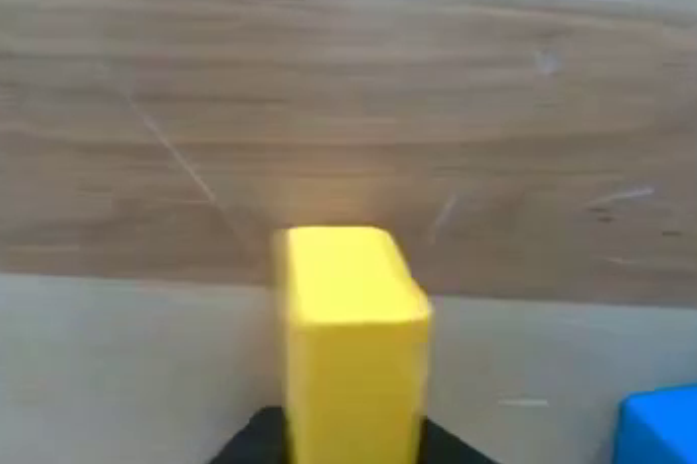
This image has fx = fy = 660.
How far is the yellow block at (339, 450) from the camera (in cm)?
8.4
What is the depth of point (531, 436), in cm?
12.1
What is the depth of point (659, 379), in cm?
11.8
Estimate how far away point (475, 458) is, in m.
0.084
